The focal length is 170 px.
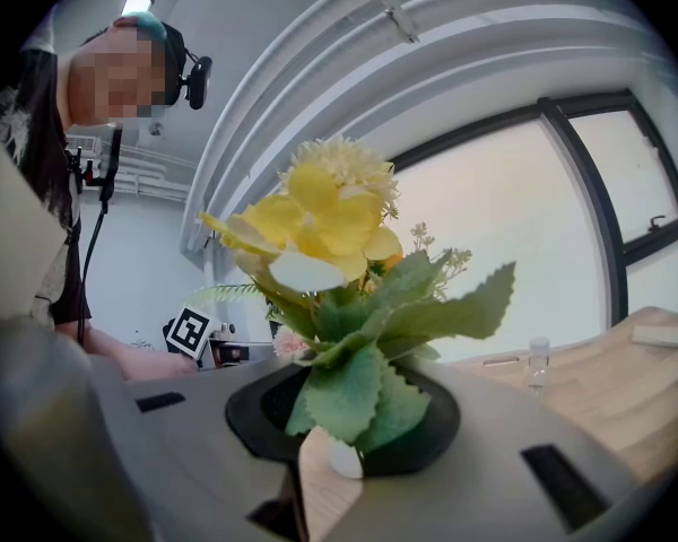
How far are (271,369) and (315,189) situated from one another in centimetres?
10.8

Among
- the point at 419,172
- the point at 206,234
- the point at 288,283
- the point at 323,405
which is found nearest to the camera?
the point at 323,405

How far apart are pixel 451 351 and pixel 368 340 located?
1.012 meters

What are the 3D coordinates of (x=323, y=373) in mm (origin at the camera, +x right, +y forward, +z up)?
(-8, 79, -52)

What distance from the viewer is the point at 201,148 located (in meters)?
1.136

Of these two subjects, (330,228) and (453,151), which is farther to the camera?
(453,151)

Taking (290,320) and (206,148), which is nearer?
(290,320)

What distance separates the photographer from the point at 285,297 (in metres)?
0.098

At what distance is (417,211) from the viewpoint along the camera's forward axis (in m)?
0.898

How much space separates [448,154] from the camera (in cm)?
75.6

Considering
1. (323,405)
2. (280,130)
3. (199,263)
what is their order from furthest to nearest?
(199,263) → (280,130) → (323,405)

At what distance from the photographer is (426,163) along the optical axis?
841mm

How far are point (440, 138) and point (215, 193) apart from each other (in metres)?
1.663

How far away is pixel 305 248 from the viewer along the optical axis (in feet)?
0.340

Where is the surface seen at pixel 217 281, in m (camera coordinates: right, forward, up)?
(-1.596, 1.982, -0.146)

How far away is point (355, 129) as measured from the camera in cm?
74.7

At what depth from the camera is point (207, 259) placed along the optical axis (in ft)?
6.245

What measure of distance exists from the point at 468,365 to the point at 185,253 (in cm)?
315.0

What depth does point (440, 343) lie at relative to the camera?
825 millimetres

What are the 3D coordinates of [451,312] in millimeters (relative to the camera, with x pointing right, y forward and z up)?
(54, 72, -20)

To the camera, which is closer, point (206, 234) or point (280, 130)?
point (280, 130)

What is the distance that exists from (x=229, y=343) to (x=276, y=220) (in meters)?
0.219

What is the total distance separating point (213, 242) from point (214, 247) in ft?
0.253
